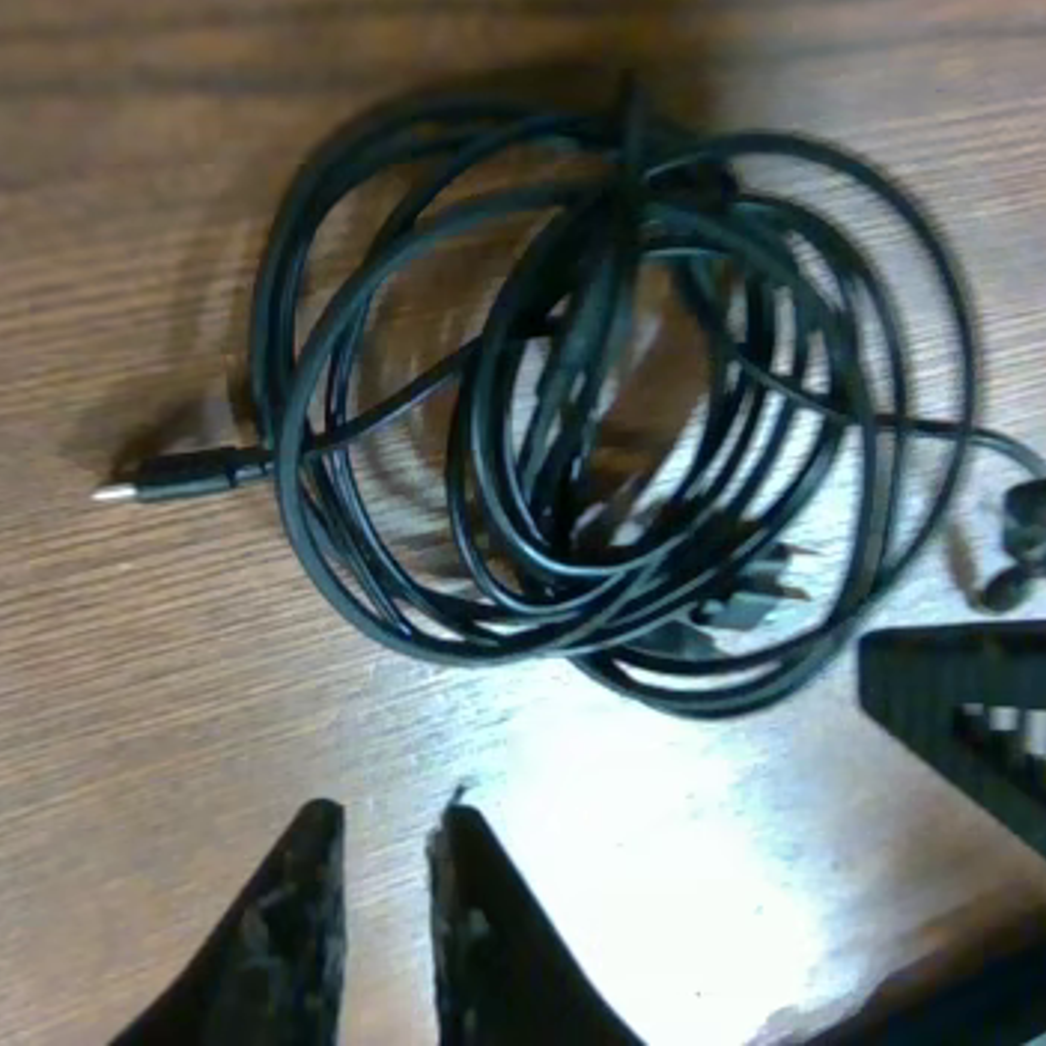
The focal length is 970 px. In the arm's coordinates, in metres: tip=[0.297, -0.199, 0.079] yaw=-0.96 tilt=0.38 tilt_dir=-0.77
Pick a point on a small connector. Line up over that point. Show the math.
Small connector: pixel (195, 475)
Going straight down, the gripper lands at: (227, 522)
Error right in the picture: about -0.006 m
Error up in the picture: about 0.011 m
Picture right, in the arm's axes = (cos(yaw), sin(yaw)) = (cos(-0.96), sin(-0.96)) = (0.574, -0.819)
Picture up, in the arm's axes = (-sin(yaw), cos(yaw)) = (0.819, 0.574)
Move = error right * picture right + error up * picture up = -0.006 * (0.574, -0.819) + 0.011 * (0.819, 0.574) = (0.006, 0.011) m
Target = tip + move = (0.297, -0.199) + (0.006, 0.011) = (0.303, -0.188) m
Length of the move = sqrt(0.006^2 + 0.011^2) = 0.013 m
Lined up before moving (within 0.02 m)? 0.013 < 0.02, so yes
